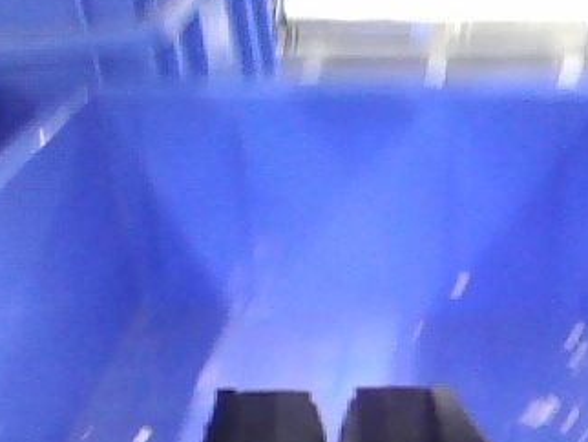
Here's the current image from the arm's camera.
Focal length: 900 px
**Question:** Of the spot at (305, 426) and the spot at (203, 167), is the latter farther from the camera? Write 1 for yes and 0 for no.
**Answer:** 1

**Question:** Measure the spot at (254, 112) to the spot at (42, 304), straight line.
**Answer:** Straight line: 174 millimetres.

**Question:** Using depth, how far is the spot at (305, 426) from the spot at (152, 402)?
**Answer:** ~475 millimetres

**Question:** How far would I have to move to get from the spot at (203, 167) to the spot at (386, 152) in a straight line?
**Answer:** Close to 121 millimetres.

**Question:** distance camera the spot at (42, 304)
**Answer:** Somewhere near 513 millimetres.

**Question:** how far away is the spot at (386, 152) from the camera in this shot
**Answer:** 572 millimetres.

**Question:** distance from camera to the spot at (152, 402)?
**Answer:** The depth is 563 millimetres.

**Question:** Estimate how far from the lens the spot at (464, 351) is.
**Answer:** The camera is 582 millimetres from the spot at (464, 351).

